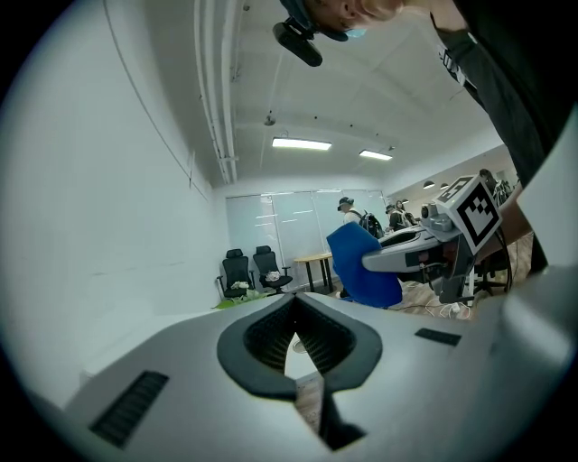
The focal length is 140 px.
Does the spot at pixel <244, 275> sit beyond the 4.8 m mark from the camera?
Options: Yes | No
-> No
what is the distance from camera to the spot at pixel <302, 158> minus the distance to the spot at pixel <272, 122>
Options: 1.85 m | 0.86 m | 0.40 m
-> 1.85 m
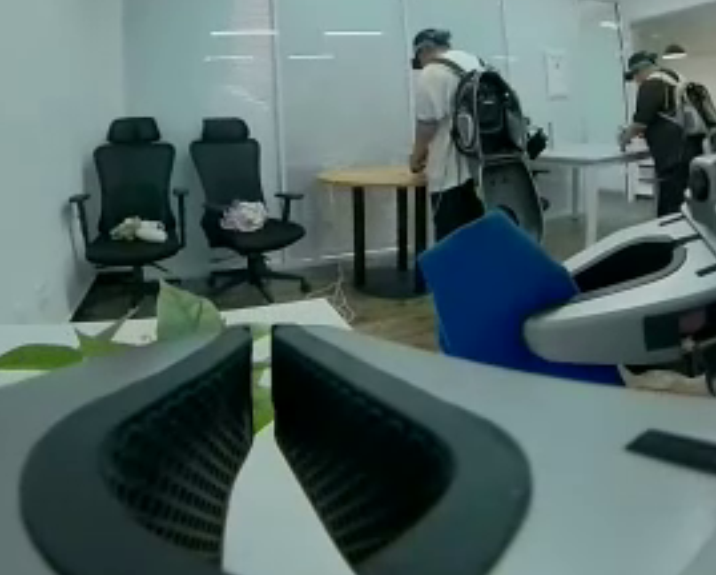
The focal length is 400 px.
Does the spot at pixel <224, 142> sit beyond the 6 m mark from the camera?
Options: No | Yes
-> No
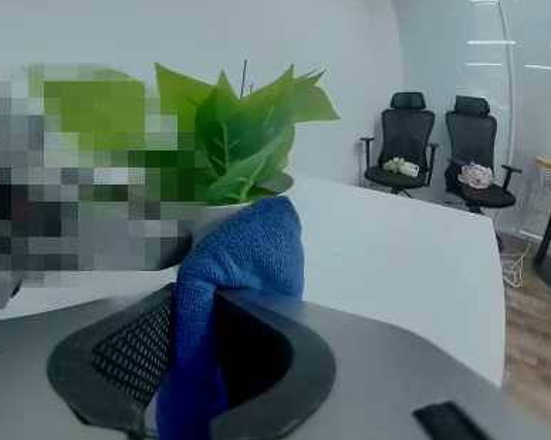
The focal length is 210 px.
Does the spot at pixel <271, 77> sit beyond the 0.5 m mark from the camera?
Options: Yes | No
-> Yes
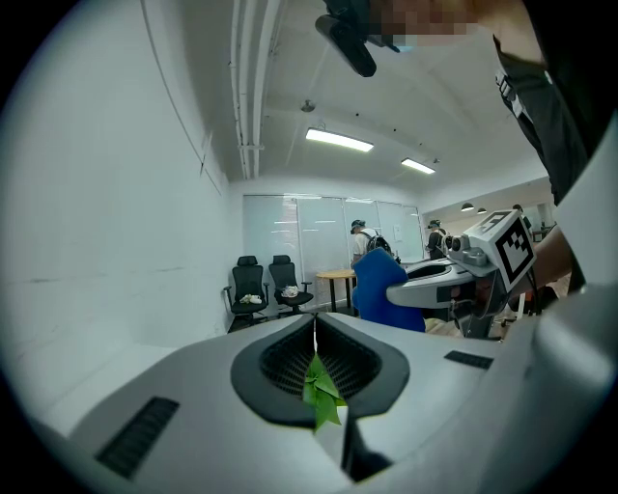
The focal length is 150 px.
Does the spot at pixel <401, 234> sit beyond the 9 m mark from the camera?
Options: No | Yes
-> No
